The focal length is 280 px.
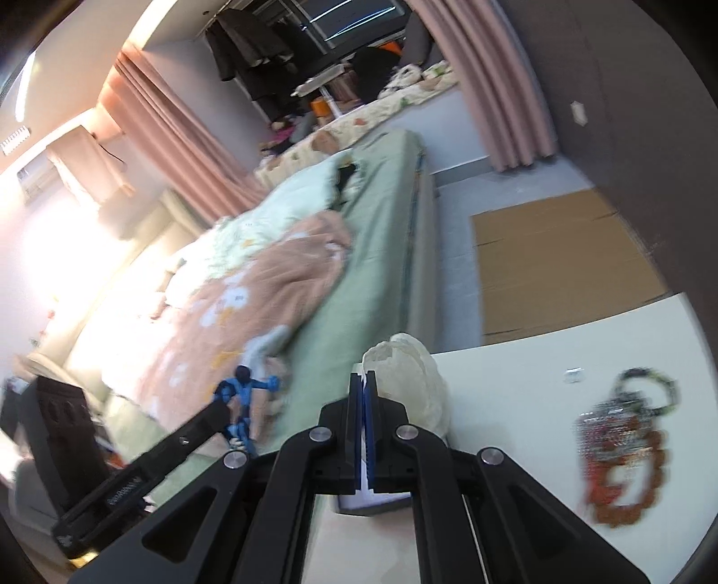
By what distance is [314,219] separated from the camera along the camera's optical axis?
652mm

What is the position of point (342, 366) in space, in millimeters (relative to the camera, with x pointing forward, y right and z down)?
(394, -24, 85)

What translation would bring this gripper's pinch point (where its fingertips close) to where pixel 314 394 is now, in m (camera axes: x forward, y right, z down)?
(0.253, -0.065, 0.088)

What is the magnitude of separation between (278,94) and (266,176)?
71.0cm

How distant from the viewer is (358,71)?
1.319 metres

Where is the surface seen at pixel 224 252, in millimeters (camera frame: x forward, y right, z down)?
(1073, -580, -238)

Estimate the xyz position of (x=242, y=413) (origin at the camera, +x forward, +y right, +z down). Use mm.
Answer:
(154, -73, 66)

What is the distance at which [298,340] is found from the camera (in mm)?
488

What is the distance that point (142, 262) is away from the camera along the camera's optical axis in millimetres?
1701

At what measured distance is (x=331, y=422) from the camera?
9.1 cm

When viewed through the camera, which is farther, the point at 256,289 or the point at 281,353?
the point at 256,289

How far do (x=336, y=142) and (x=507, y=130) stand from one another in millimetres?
1012

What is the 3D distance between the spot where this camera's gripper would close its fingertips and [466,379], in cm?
19.0

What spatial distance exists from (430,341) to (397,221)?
12.78 inches

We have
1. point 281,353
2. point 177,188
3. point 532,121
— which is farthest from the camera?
point 177,188

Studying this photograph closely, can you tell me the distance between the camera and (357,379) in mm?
119

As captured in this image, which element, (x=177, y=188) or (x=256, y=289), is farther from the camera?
(x=177, y=188)

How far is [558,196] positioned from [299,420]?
1.360 m

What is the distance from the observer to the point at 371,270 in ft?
1.756

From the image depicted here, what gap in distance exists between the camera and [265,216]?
88.9cm

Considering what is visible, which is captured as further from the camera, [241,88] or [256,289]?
[241,88]

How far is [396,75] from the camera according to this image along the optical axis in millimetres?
1284

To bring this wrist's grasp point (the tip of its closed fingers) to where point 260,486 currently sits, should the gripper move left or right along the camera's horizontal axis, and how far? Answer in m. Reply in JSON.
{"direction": "left", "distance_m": 0.029}

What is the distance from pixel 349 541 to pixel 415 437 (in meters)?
0.242

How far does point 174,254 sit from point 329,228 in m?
2.055

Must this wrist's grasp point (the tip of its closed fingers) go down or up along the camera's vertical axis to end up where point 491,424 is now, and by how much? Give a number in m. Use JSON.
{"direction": "down", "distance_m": 0.076}

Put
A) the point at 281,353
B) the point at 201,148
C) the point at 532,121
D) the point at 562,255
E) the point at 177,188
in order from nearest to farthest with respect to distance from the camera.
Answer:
1. the point at 281,353
2. the point at 562,255
3. the point at 532,121
4. the point at 201,148
5. the point at 177,188
